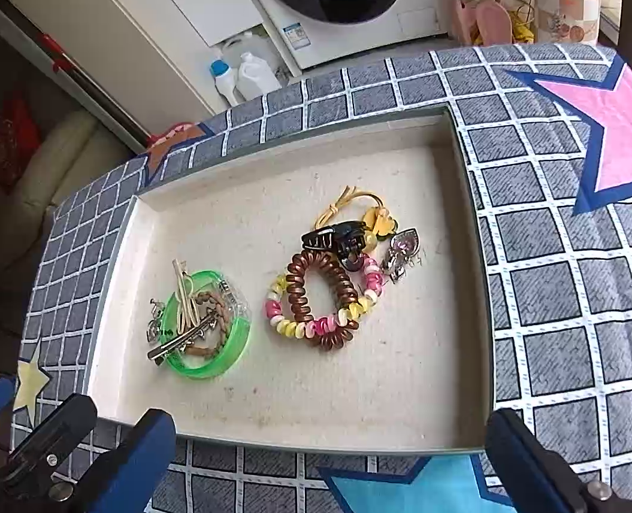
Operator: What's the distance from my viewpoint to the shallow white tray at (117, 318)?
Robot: The depth is 28.9 cm.
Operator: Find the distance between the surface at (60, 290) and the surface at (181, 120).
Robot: It comes to 92.7 cm.
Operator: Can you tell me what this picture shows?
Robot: A shallow, light-coloured tray holding hair accessories and small trinkets sits on a table with a checked, star-patterned cloth, with gripper fingers at the lower edges.
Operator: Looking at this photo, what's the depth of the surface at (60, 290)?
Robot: Its depth is about 39.0 cm.
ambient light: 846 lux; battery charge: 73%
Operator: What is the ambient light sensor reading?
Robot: The ambient light sensor reads 846 lux.
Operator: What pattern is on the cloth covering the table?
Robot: A grey and white check with coloured stars
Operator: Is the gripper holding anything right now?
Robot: No, nothing.
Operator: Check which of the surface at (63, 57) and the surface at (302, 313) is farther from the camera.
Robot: Farther: the surface at (63, 57)
